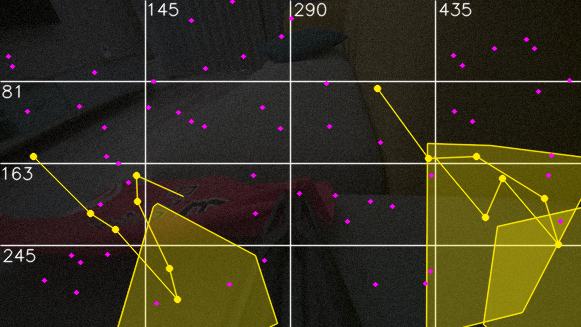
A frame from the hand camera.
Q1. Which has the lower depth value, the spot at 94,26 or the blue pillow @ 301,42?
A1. blue pillow @ 301,42

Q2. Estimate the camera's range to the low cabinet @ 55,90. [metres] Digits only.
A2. 1.73

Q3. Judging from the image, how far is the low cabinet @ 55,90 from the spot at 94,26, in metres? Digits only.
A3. 1.18

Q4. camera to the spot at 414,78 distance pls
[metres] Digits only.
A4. 0.33

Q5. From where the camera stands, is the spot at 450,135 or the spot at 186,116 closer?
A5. spot at 450,135

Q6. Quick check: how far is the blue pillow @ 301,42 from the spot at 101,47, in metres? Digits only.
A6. 2.50

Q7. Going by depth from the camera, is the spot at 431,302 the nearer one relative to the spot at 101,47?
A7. yep

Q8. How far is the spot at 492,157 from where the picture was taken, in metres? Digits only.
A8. 0.32

